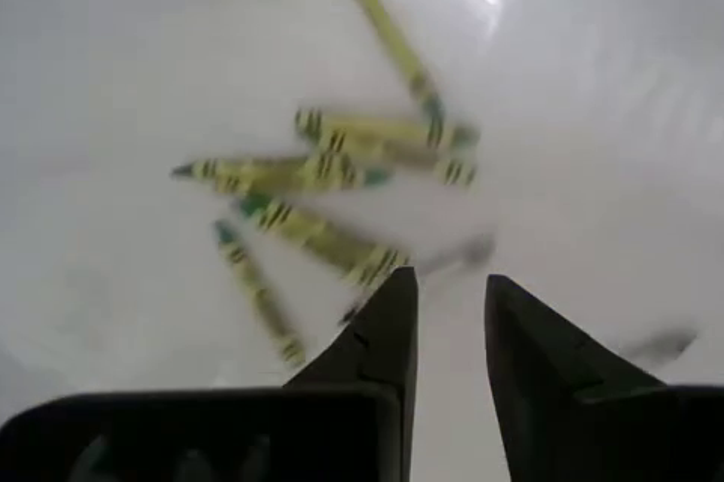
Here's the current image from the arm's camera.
1. How far should the end effector advance along its axis to be level with the crayons at pixel [343, 172]?
A) 9 centimetres
B) 15 centimetres
B)
2. The crayons at pixel [343, 172]: left or right of the hand?
A) right
B) left
B)
